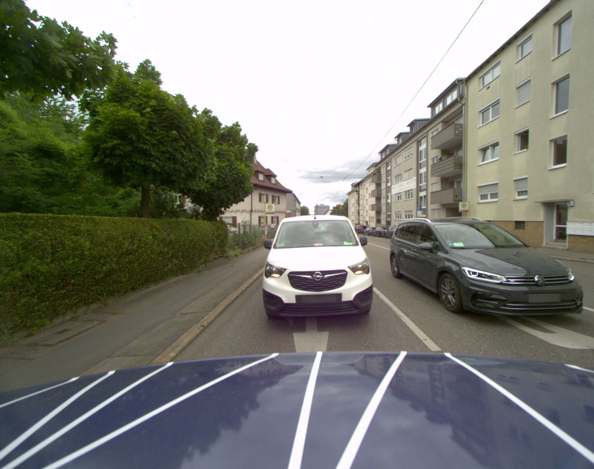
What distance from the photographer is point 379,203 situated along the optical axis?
48438mm

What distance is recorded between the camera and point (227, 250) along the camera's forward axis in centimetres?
1140

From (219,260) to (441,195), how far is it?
2054 cm

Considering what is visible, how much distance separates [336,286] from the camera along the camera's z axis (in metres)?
3.45

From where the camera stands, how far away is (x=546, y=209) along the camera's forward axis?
12453 millimetres

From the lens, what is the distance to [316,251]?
488 centimetres

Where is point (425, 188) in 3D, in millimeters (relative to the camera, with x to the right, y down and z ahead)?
(15771, -5549, 28628)

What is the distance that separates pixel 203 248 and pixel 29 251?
16.7ft

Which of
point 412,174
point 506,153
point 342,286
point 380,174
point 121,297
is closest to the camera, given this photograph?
point 342,286

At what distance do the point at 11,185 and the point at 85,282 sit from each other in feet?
19.8

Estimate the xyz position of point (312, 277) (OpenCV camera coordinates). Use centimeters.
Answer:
(26, 60, 355)

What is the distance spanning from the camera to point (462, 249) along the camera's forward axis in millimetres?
5246

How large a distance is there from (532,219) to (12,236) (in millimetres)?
20033

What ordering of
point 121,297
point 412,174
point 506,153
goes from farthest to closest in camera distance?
point 412,174 > point 506,153 > point 121,297

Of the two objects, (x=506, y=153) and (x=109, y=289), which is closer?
(x=109, y=289)

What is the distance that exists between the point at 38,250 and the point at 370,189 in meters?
54.4

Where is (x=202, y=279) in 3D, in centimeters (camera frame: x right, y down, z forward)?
(-278, 134, 791)

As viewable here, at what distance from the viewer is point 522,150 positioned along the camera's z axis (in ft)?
46.7

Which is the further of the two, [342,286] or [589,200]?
[589,200]

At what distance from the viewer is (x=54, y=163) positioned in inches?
356

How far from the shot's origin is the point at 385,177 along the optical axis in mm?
42592

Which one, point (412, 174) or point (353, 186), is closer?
point (412, 174)

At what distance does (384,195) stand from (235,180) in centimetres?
3877
